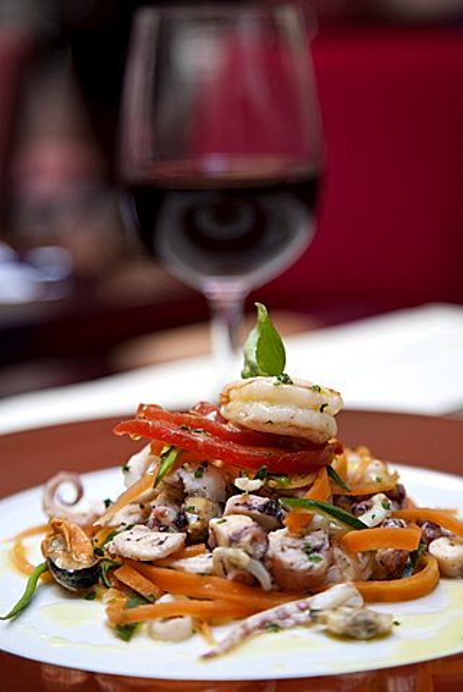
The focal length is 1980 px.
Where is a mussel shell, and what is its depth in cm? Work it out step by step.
Position in the image: (75, 575)
Edge pixels: (51, 571), (98, 577)
Size in the image = √((98 - 51)² + (577 - 571)²) = 47 px
True size ≈ 1.6 cm
Depth = focal length · true size / size in the image = 1980 · 1.6 / 47 = 67.4 cm
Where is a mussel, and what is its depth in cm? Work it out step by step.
Position in the image: (69, 555)
Edge pixels: (54, 518), (85, 587)
Size in the image = √((85 - 54)² + (587 - 518)²) = 76 px
True size ≈ 2.6 cm
Depth = focal length · true size / size in the image = 1980 · 2.6 / 76 = 67.7 cm
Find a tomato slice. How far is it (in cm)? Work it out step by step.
Position in the image: (227, 447)
Edge pixels: (120, 424), (325, 464)
Size in the image = √((325 - 120)² + (464 - 424)²) = 209 px
True size ≈ 7.2 cm
Depth = focal length · true size / size in the image = 1980 · 7.2 / 209 = 68.2 cm
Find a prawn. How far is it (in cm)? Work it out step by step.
Position in the image: (283, 407)
Edge pixels: (221, 398), (335, 414)
Size in the image = √((335 - 221)² + (414 - 398)²) = 115 px
True size ≈ 4.0 cm
Depth = focal length · true size / size in the image = 1980 · 4.0 / 115 = 68.9 cm
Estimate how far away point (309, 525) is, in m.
0.661
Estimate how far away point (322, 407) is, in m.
0.685
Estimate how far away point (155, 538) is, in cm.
66.6
